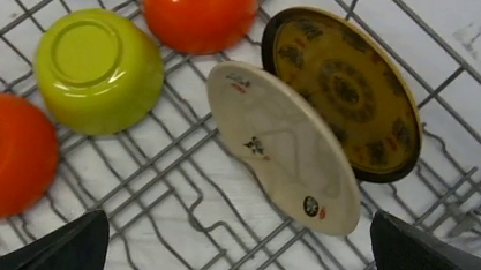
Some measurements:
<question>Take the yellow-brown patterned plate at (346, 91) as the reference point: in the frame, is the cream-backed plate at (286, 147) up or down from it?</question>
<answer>down</answer>
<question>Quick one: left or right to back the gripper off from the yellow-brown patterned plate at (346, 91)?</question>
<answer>left</answer>
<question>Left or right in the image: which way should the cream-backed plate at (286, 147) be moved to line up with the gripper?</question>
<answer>left</answer>
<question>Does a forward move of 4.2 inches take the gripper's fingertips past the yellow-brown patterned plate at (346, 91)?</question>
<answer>No.</answer>
